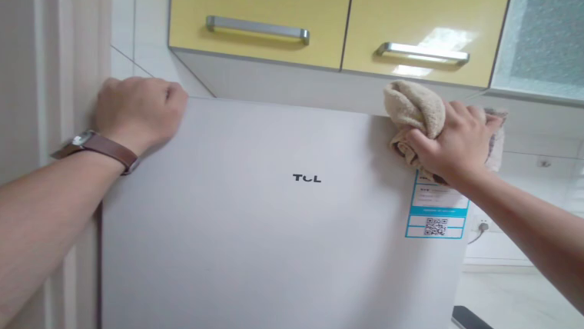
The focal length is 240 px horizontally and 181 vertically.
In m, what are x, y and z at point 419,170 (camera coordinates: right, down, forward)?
(0.186, 0.012, 0.331)

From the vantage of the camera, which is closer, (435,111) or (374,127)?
(435,111)

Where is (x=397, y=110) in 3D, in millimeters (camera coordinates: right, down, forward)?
(132, -86, 302)

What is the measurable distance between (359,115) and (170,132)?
23.9 centimetres

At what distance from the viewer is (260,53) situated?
560mm

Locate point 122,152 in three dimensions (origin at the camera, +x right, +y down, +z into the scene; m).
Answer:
(-0.169, -0.013, 0.265)

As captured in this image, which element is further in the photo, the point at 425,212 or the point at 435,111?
the point at 425,212

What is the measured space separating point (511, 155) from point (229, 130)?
1.20 meters

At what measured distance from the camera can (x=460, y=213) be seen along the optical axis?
335 mm

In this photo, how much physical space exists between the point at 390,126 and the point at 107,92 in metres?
0.34

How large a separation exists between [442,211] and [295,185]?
0.23 metres

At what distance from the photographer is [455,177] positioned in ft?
0.90

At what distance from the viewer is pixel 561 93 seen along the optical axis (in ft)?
1.86

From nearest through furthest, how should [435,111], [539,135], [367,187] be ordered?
[435,111] < [367,187] < [539,135]

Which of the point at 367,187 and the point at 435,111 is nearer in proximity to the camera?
the point at 435,111

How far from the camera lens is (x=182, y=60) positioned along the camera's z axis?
57.8 cm

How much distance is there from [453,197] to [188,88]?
607mm

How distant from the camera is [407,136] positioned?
0.979 ft

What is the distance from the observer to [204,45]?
56.0cm

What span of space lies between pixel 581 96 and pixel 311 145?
0.76 meters

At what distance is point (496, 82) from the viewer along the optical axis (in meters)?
0.56

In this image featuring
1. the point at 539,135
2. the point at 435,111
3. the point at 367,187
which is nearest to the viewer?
the point at 435,111

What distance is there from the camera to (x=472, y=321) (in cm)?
50.0
